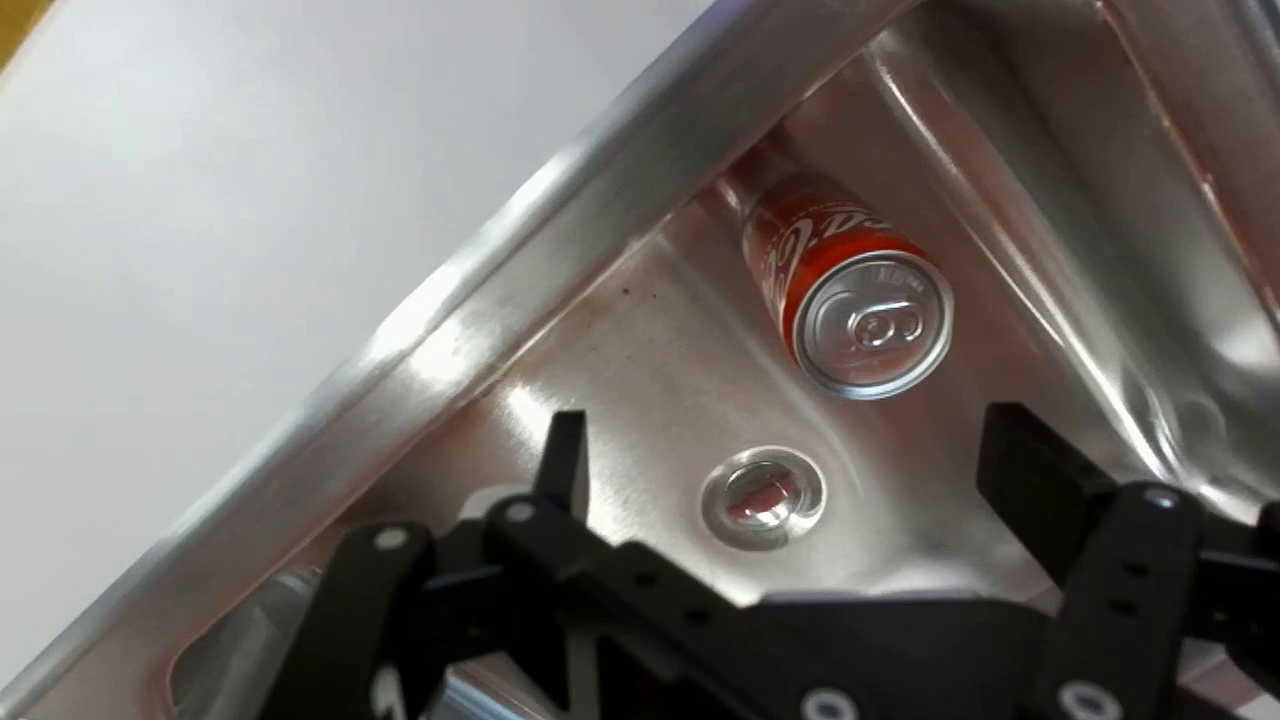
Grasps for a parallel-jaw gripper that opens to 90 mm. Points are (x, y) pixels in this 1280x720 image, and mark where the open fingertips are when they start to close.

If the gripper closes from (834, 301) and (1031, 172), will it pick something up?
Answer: No

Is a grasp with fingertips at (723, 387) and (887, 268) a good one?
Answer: No

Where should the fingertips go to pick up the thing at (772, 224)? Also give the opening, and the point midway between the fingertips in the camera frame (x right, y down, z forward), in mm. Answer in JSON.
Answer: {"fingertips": [[759, 348], [946, 232]], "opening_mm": 76, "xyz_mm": [74, -25, 265]}

